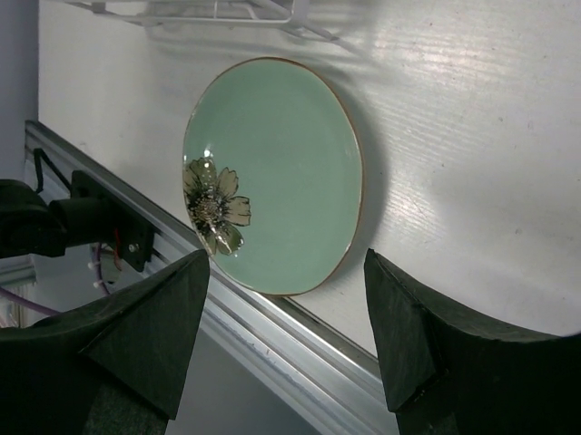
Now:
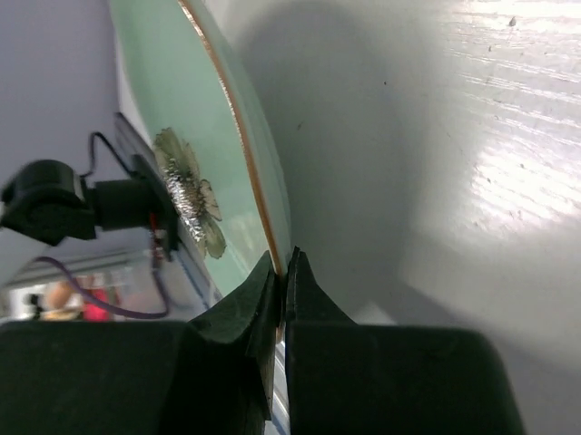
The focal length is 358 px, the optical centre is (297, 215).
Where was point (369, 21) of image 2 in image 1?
[373, 144]
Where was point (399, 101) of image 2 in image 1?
[389, 185]
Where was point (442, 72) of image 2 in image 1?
[412, 177]
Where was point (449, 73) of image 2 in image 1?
[415, 179]
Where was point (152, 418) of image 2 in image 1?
on the gripper
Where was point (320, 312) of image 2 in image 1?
on the gripper
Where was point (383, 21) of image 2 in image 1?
[381, 146]
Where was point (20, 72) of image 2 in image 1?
out of view
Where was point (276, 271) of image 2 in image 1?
on the gripper
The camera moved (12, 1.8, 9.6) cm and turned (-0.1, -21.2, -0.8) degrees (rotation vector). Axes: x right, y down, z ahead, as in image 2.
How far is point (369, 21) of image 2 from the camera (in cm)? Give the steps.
In image 1: (373, 144)
Lens distortion: small
With the camera's turn undone = (373, 144) rotated by (0.1, 21.2, 0.8) degrees = (532, 134)
Disparity in x = 532 - 369 = 163 px
Pixels from centre = 532 - 297 = 235 px
Depth = (focal length × move right - pixels from centre × move ahead) / disparity = (358 × 12 - 235 × 9.6) / 163 = (4296 - 2256) / 163 = 2040 / 163 = 12.5 cm
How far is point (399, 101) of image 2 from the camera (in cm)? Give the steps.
In image 1: (389, 185)
Lens distortion: small
With the camera's turn undone = (389, 185) rotated by (0.1, 21.2, 0.8) degrees = (554, 181)
Disparity in x = 554 - 399 = 155 px
Pixels from centre = 554 - 297 = 257 px
Depth = (focal length × move right - pixels from centre × move ahead) / disparity = (358 × 12 - 257 × 9.6) / 155 = (4296 - 2467.2) / 155 = 1828.8 / 155 = 11.8 cm
